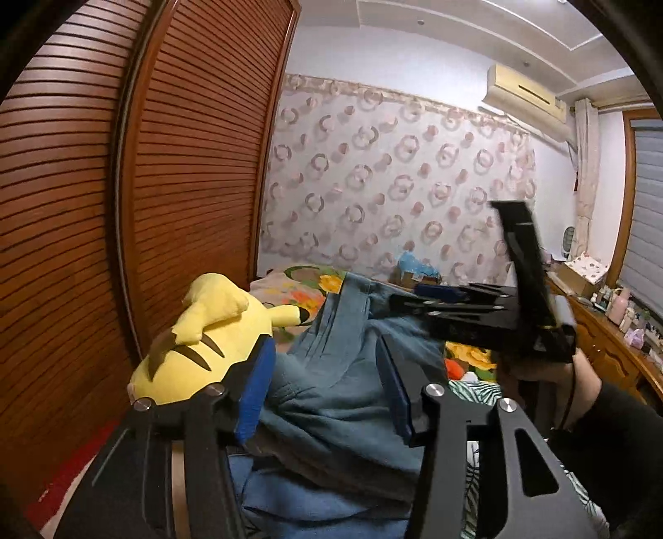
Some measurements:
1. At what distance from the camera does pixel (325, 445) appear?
roughly 13.2 cm
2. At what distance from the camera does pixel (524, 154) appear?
roughly 141.0 cm
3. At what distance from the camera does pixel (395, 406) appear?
roughly 8.5 cm
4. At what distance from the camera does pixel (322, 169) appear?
roughly 184.1 cm
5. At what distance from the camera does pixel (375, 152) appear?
roughly 171.7 cm
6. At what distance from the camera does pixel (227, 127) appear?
roughly 65.7 cm
